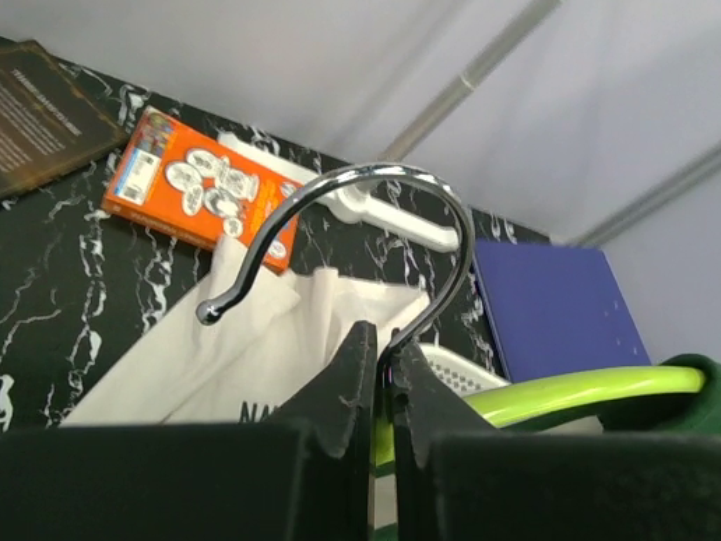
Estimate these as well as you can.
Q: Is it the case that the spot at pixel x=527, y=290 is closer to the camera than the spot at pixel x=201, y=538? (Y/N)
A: N
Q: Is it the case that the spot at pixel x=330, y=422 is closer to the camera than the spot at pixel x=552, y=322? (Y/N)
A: Y
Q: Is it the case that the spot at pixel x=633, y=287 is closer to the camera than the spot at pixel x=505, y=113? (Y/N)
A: N
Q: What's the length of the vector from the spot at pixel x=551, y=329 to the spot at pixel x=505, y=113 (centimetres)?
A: roughly 33 cm
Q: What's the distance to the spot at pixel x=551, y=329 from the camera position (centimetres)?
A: roughly 82 cm
